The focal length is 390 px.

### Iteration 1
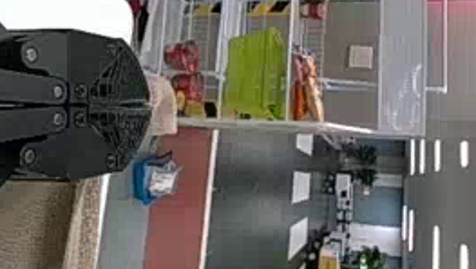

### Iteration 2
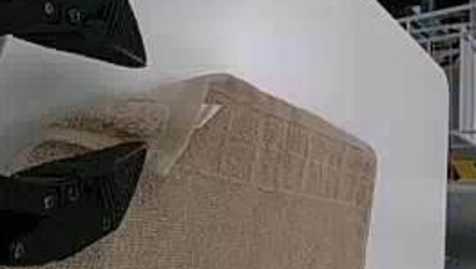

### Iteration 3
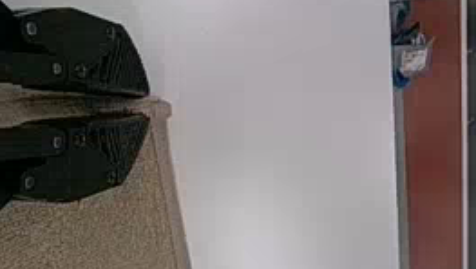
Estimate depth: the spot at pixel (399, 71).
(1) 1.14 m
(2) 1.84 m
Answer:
2
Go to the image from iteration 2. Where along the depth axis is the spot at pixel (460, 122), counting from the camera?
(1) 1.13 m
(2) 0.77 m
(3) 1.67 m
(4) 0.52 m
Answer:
3
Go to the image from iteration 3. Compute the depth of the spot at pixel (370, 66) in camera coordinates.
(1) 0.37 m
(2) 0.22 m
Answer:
1
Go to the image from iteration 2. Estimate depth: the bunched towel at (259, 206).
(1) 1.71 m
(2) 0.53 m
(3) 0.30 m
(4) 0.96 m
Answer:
3
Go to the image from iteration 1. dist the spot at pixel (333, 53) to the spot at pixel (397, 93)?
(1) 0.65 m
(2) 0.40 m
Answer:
1
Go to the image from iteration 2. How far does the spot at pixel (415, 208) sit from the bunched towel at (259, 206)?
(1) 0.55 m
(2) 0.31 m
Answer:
2
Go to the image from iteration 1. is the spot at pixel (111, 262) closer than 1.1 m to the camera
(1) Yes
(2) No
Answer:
2
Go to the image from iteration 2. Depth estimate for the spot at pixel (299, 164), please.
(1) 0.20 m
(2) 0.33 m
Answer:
2
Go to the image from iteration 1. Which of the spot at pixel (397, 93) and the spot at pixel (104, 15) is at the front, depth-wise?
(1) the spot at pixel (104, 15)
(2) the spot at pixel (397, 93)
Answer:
1
